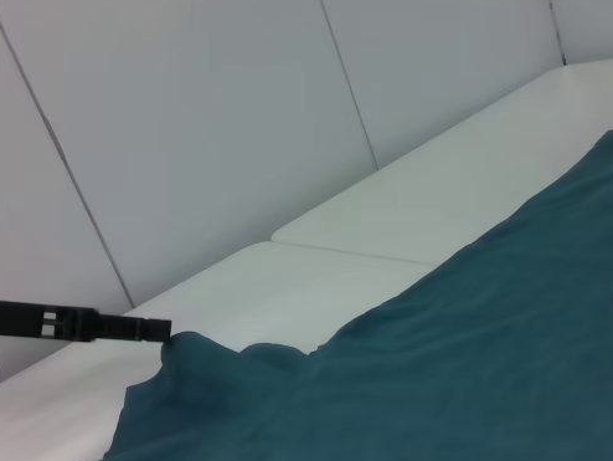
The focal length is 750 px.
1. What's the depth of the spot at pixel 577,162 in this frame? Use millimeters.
It's roughly 749 millimeters from the lens.
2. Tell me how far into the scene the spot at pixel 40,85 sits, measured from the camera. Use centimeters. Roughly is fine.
It's roughly 82 centimeters from the lens.
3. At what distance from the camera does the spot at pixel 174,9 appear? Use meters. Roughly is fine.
It's roughly 0.89 meters from the lens.
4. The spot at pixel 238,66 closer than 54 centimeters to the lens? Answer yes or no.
No
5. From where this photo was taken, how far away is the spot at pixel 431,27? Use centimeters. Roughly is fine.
109 centimeters or so.
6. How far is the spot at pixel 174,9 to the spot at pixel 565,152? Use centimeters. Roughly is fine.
Close to 48 centimeters.
